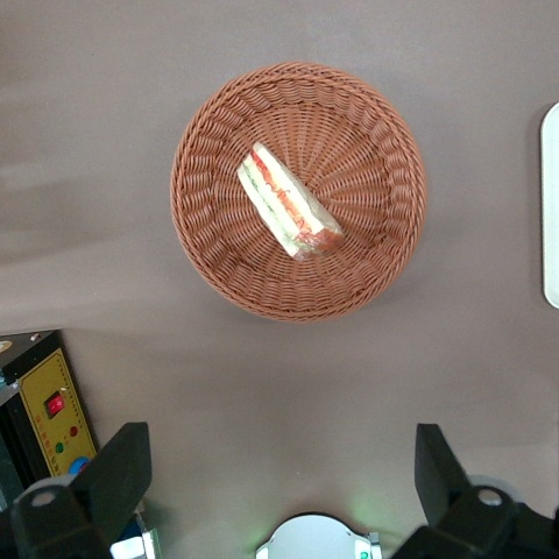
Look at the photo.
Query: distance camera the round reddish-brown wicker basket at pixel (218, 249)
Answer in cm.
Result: About 56.7 cm
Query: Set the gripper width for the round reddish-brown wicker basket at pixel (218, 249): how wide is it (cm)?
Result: About 29.1 cm
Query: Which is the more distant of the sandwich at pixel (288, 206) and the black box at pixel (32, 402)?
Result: The black box
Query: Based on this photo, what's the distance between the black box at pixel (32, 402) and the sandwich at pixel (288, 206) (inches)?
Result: About 15.8 in
